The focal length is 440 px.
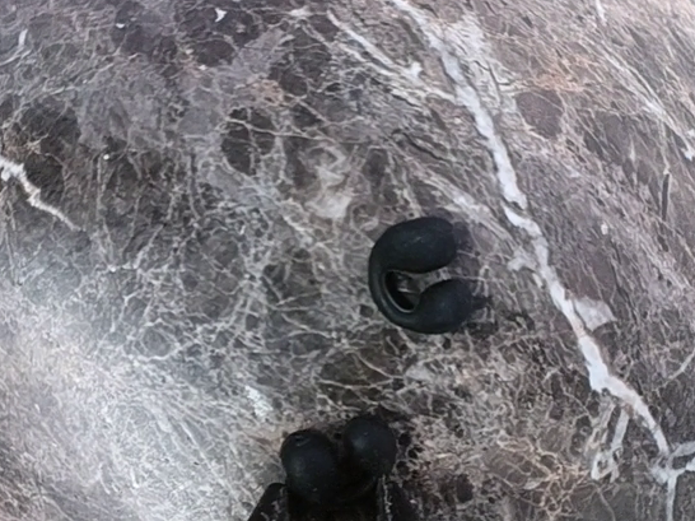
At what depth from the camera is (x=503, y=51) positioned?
0.119 metres

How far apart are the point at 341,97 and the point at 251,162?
0.030 m

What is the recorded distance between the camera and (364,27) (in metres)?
0.118

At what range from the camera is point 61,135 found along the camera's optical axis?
11.0 centimetres

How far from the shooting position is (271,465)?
9.6 cm

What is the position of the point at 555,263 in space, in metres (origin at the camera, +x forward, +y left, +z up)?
(0.107, -0.055, 0.000)

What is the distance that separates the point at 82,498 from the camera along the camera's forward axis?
91mm

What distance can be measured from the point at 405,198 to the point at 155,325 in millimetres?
70

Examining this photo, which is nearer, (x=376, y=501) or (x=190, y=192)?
(x=376, y=501)

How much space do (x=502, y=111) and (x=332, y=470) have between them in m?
0.104

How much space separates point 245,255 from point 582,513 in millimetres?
116

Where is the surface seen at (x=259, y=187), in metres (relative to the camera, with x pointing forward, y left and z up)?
(0.108, 0.022, 0.018)

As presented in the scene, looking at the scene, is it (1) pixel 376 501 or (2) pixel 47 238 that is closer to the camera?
(1) pixel 376 501

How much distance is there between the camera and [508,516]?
0.311ft

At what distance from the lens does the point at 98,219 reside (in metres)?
0.105

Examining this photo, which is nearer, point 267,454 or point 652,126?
point 267,454

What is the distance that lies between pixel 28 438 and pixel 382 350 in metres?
0.103

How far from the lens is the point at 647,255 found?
109mm

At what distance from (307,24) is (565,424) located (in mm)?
134

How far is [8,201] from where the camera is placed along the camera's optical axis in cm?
10.6

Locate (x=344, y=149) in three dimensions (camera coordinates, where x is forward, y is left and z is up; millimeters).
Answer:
(111, 1, 29)
